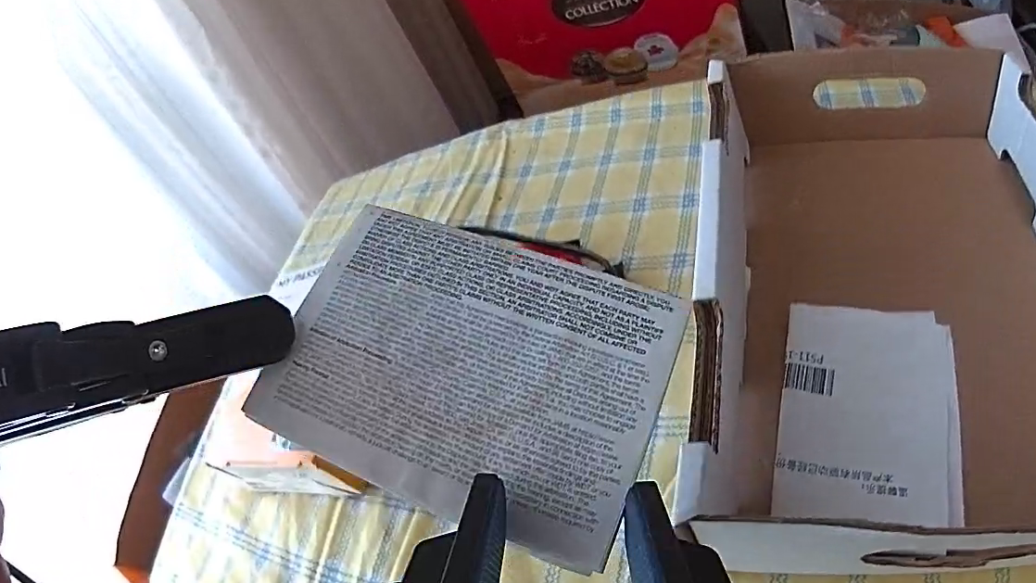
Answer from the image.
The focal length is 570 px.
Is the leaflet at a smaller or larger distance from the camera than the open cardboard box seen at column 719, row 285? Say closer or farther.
closer
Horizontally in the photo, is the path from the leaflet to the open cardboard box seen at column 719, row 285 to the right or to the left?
right
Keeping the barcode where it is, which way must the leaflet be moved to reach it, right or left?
right
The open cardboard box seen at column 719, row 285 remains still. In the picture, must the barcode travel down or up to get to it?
up
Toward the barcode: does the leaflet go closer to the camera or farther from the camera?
farther
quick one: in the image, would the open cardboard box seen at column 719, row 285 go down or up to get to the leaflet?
down
